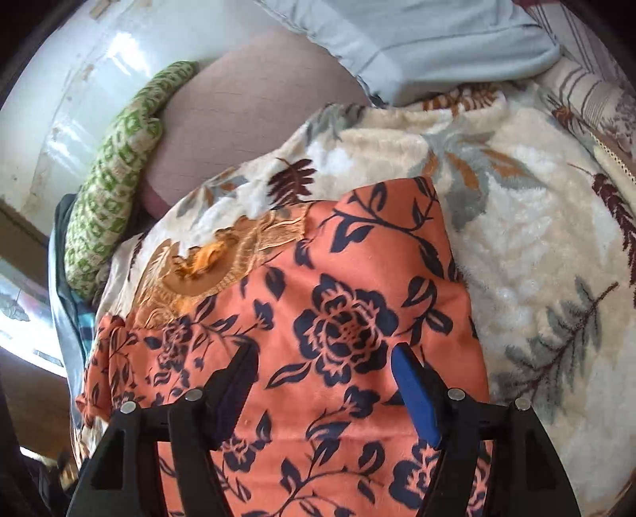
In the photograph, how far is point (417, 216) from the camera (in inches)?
5.53

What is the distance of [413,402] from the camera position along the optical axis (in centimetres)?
8.1

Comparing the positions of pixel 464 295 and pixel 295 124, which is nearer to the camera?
pixel 464 295

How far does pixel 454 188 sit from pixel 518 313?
0.12 m

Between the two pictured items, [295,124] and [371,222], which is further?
[295,124]

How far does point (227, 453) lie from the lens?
0.512 feet

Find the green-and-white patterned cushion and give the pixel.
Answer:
(115,191)

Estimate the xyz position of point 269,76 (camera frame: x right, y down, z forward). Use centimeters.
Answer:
(-8.0, -31.2, 27.0)

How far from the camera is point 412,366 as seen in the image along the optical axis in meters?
0.09

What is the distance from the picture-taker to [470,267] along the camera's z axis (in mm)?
150

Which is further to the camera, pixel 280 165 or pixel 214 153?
pixel 214 153

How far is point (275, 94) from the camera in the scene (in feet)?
0.93

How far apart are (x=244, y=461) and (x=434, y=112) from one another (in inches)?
15.09

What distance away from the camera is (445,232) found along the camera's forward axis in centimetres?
14.4

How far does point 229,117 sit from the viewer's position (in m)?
0.31

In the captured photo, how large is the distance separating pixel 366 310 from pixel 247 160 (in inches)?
12.98

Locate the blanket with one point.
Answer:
(536, 246)

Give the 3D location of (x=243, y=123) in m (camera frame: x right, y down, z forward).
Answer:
(-0.124, -0.250, 0.315)

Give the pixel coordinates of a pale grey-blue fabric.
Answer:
(429, 44)

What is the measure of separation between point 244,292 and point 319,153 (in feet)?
0.60
